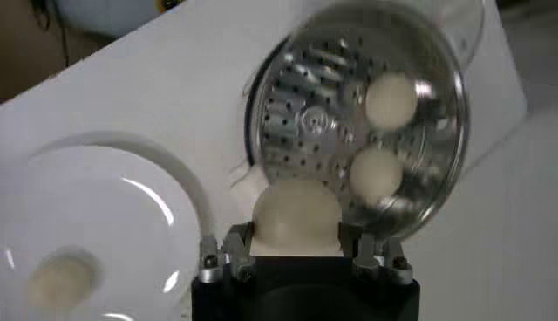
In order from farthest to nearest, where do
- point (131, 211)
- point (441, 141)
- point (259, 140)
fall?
point (131, 211)
point (441, 141)
point (259, 140)

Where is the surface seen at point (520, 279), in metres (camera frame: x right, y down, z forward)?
(0.428, 0.212, 0.510)

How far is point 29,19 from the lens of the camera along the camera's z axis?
939 mm

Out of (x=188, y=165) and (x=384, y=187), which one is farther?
(x=188, y=165)

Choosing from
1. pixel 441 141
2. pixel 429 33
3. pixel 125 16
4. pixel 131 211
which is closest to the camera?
pixel 429 33

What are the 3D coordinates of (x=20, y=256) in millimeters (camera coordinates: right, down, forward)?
(-392, 141, 424)

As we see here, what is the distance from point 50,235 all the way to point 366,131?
0.503 meters

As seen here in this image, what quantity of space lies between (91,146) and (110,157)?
2.9 centimetres

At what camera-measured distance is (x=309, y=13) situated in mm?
518

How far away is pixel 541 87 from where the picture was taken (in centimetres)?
78.8

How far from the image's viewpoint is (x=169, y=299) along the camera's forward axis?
0.498m

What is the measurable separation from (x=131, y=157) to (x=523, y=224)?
688mm

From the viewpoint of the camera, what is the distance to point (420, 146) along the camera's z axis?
431 millimetres

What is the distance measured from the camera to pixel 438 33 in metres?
0.348

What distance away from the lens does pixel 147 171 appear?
1.471ft

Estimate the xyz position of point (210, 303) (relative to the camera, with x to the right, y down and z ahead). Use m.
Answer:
(-0.032, 0.064, 0.128)

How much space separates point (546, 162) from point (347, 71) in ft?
1.645

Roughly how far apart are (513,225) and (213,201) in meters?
0.553

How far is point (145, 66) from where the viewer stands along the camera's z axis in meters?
0.447

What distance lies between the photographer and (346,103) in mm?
401

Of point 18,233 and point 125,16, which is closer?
point 18,233

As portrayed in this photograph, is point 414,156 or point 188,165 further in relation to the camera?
point 188,165

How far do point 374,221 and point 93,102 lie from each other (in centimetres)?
45.0
